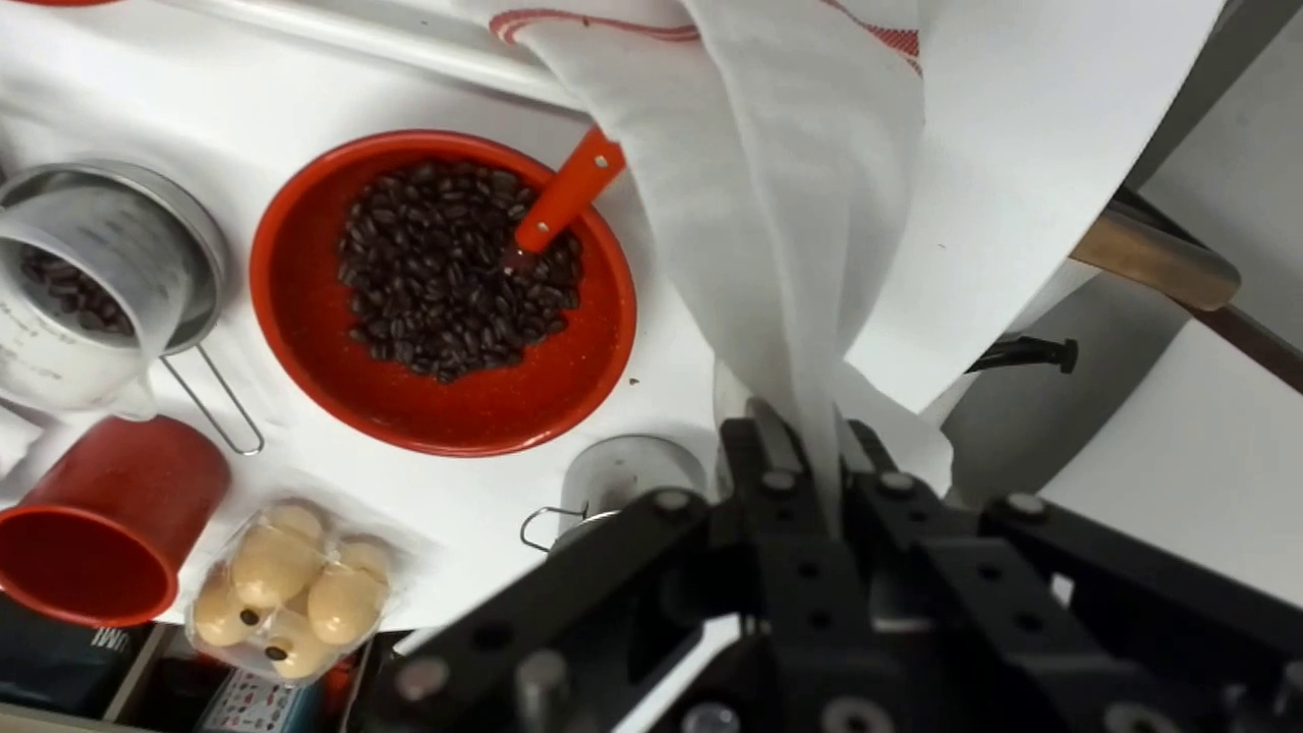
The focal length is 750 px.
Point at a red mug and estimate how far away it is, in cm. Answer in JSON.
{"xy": [128, 490], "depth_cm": 37.6}
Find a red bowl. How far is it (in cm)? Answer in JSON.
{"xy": [495, 413], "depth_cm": 37.9}
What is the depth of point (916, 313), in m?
0.391
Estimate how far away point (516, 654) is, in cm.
8.6
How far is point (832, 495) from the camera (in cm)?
14.1
